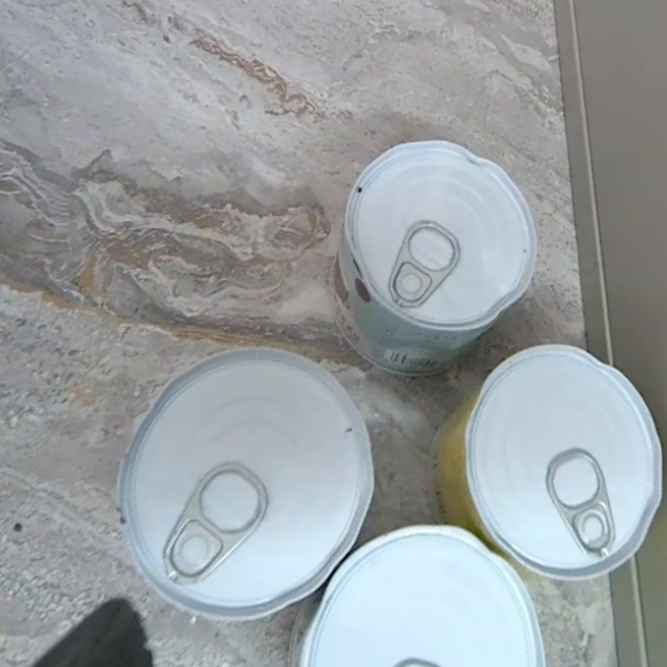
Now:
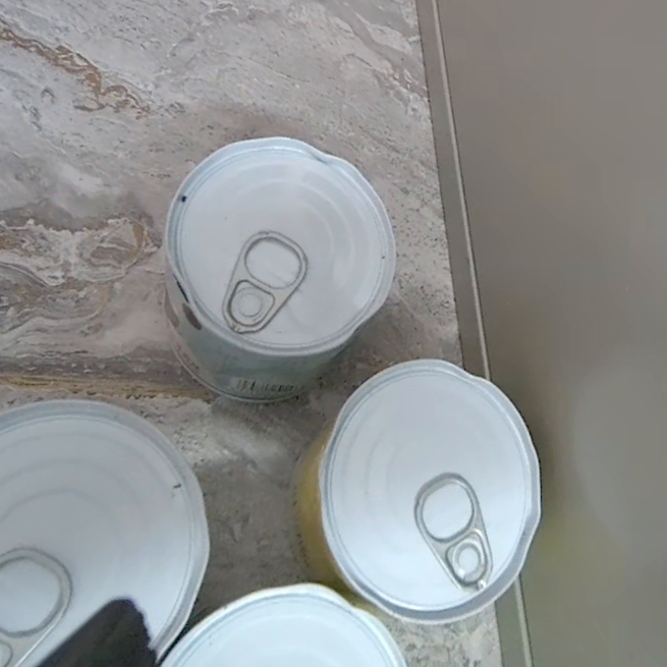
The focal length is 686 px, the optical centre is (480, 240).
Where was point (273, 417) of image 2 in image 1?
[418, 389]
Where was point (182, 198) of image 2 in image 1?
[359, 189]
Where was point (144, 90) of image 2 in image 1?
[320, 98]
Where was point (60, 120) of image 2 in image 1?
[253, 122]
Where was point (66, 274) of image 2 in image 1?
[255, 251]
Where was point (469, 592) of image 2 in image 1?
[593, 557]
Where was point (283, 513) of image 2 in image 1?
[424, 474]
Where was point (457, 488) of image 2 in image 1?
[585, 462]
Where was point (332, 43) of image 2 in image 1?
[478, 60]
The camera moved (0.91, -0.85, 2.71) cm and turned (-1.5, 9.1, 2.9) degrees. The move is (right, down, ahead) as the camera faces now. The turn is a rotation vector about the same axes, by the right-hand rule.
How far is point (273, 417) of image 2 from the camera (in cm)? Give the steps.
Same point in image 1: (418, 389)
Lens distortion: small, but non-square pixels can throw off triangulation
Depth ≈ 26.7 cm
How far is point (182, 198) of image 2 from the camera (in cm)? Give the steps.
Same point in image 1: (359, 189)
Lens distortion: small
Without the rotation = (359, 189) rotated by (1.5, -9.1, -2.9) degrees = (239, 178)
Disparity in x = 239 - 182 = 57 px
Pixels from centre = 239 - 480 = -241 px
Depth = (focal length × move right - pixels from centre × move ahead) / disparity = (686 × 0.91 - (-241) × 2.71) / 57 = (624.26 - (-653.11)) / 57 = 1277.37 / 57 = 22.4 cm
